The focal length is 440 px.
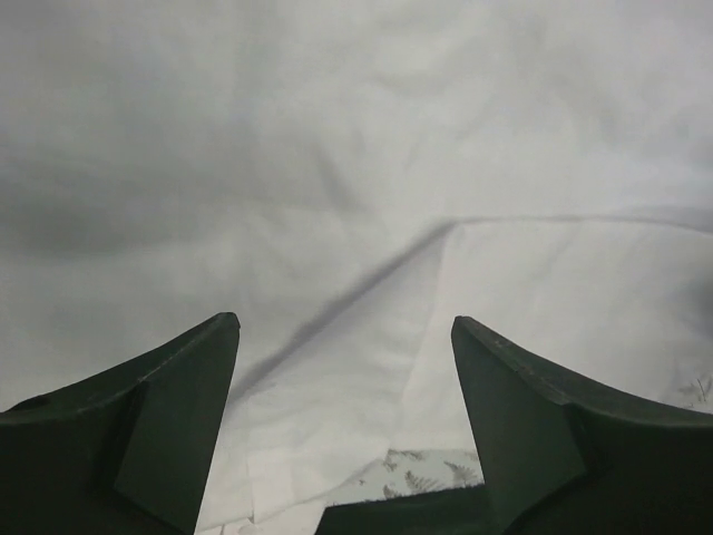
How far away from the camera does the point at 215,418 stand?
0.127 m

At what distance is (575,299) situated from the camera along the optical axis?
25.9 cm

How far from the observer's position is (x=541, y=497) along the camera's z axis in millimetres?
82

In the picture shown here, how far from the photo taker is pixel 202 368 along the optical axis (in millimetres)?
115

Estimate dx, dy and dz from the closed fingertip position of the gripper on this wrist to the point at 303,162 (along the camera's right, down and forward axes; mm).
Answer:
(-16, -62, 27)

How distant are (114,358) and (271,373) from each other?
0.075 metres

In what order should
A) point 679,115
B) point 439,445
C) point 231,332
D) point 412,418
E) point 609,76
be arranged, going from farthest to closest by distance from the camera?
point 439,445, point 412,418, point 679,115, point 609,76, point 231,332

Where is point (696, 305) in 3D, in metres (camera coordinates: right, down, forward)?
(0.236, 0.023, 0.292)

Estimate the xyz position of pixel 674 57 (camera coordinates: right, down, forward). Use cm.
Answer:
(14.5, -9.5, 19.1)

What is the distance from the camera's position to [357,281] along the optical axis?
0.214 m

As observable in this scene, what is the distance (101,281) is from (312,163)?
100 millimetres

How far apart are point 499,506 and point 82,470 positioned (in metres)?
0.090

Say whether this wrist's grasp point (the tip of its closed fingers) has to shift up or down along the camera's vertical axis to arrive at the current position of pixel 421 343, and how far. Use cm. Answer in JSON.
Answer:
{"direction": "down", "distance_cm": 2.3}

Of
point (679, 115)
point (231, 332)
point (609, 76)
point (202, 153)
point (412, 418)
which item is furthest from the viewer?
point (412, 418)

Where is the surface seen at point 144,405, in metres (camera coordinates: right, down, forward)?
(-0.039, 0.025, 0.083)

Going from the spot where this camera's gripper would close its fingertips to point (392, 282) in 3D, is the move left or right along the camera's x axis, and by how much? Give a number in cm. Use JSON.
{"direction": "right", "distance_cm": 2.4}

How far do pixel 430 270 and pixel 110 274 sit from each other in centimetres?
14.5

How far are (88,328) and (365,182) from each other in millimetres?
136

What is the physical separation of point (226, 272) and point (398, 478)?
21.1cm

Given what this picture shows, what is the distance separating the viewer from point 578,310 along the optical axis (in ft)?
0.871

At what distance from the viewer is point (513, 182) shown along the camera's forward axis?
0.203 meters

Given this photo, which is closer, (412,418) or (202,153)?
(202,153)

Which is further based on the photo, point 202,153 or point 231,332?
point 202,153

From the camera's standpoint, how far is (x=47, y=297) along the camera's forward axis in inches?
6.95

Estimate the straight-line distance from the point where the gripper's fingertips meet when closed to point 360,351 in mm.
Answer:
93

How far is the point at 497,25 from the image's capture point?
0.166 m

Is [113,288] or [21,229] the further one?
[113,288]
